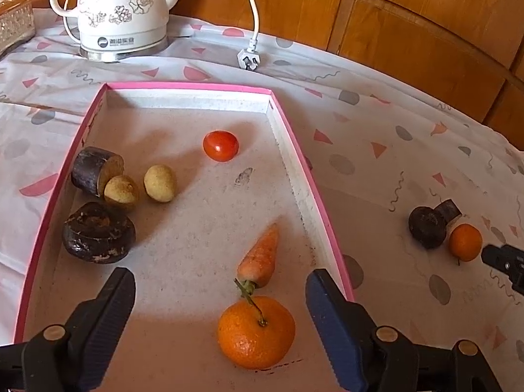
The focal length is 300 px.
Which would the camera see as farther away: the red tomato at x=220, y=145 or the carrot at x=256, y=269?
the red tomato

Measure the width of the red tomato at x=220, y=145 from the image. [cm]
3.1 cm

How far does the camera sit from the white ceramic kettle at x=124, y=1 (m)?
0.352 m

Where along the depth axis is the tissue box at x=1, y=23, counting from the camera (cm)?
38.7 cm

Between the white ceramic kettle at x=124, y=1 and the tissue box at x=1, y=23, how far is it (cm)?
27.6 cm

